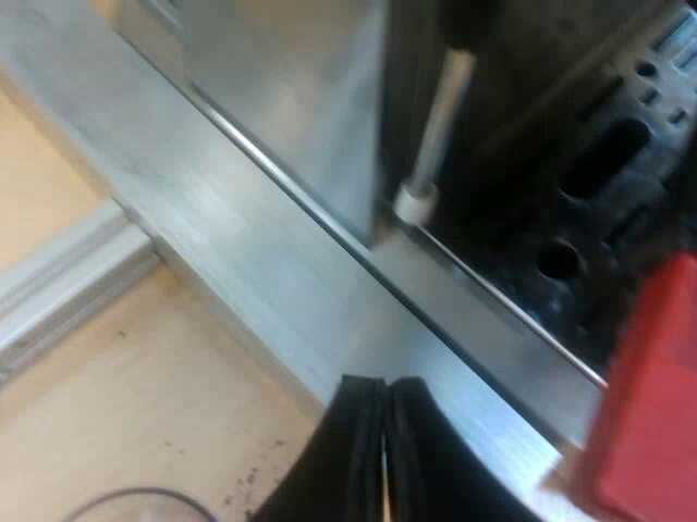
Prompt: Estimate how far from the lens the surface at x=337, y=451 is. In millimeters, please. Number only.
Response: 90

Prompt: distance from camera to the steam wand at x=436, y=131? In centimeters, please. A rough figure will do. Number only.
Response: 20

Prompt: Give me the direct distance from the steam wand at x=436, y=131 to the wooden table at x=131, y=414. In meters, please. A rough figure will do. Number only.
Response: 0.19

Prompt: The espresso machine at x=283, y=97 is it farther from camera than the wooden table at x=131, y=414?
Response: Nope.

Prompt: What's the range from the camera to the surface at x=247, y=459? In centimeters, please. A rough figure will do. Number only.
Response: 29

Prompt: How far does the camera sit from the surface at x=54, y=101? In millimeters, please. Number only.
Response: 299

